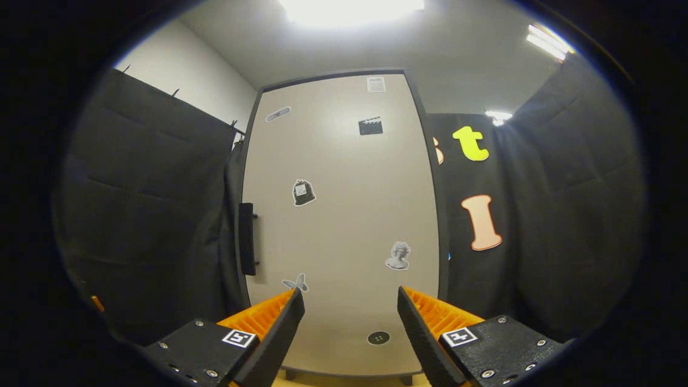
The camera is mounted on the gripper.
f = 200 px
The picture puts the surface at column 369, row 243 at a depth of 30.6 cm.
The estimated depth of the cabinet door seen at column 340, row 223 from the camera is 32.0 cm.
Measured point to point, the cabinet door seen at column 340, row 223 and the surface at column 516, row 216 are 91.8 cm apart.
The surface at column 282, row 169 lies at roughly 35.7 cm from the camera.
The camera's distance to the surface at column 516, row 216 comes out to 66.4 cm.
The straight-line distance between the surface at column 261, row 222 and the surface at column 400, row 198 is 25.8 cm.
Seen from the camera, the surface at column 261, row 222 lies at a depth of 34.1 cm.
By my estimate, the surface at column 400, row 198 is 31.4 cm from the camera.
